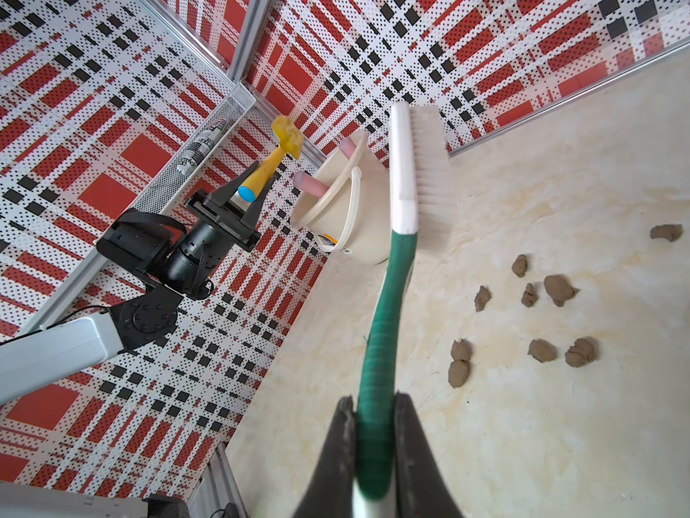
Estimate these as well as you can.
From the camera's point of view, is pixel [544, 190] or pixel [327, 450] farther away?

pixel [544, 190]

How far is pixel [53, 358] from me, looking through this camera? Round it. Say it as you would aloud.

fourteen inches

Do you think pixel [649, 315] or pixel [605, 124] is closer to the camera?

pixel [649, 315]

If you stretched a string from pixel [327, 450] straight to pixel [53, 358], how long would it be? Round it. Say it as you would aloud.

seventeen inches

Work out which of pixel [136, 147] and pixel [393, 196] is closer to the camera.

pixel [393, 196]

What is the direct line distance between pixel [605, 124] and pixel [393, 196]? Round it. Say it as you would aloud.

sixteen inches

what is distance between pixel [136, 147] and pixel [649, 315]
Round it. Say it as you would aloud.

thirty-five inches

